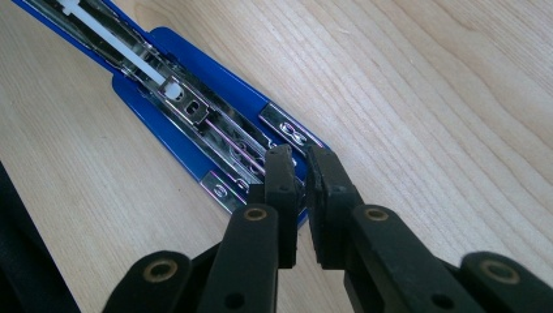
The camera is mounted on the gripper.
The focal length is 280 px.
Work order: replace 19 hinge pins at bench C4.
Along the viewing direction, how far away is the surface at (502, 44)?
Estimated at 5.6in.

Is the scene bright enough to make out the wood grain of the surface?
Yes, bright enough

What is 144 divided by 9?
16

Is the stapler @ (196, 108) more in the foreground than the surface at (38, 218)? (yes/no)
Yes

In this picture, how far from the camera is the surface at (206, 179)?
That's 5.5in.

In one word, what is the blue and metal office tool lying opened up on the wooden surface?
Stapler

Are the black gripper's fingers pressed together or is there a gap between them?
Slightly open, small gap

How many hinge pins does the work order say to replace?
The work order says to replace 19 hinge pins.

